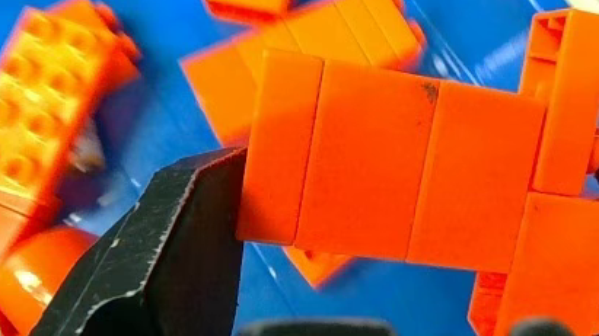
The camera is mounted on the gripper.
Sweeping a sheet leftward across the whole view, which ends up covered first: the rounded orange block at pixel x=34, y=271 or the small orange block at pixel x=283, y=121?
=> The small orange block
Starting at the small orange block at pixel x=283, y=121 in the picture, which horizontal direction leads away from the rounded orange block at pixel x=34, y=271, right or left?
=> Right
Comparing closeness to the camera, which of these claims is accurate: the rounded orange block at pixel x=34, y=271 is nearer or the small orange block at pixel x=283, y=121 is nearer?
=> The small orange block is nearer
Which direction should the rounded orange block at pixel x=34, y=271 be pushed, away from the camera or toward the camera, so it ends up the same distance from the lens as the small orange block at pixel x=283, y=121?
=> Toward the camera
